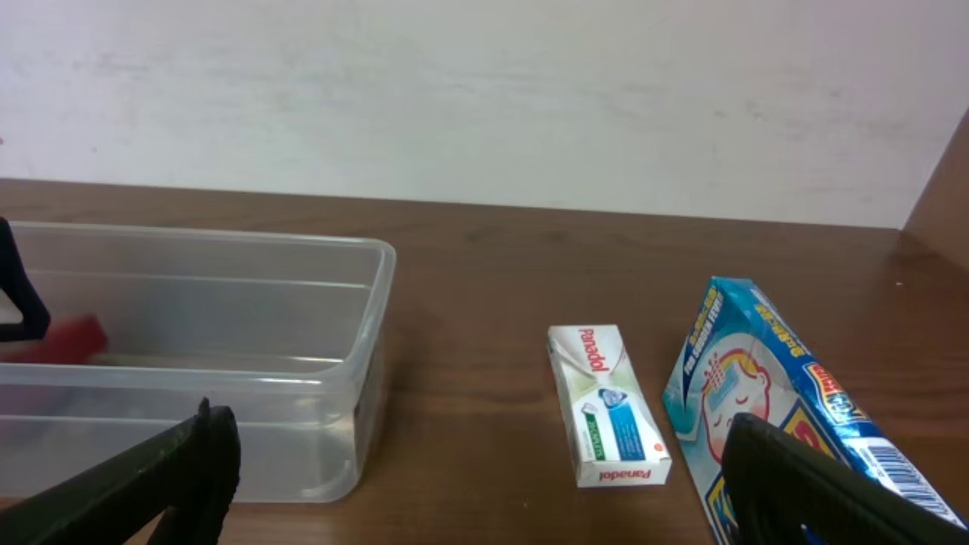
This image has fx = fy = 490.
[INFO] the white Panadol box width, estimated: 0.050 m
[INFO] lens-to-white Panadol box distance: 0.270 m
